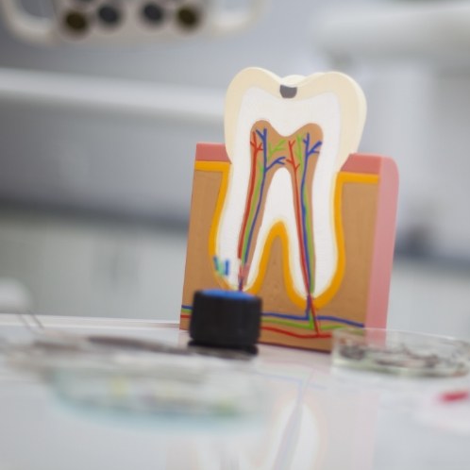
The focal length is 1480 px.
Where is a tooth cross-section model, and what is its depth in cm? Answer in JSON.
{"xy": [294, 208], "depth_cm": 95.8}
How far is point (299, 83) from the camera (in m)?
0.986
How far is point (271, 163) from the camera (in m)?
0.976
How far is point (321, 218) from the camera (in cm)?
94.6
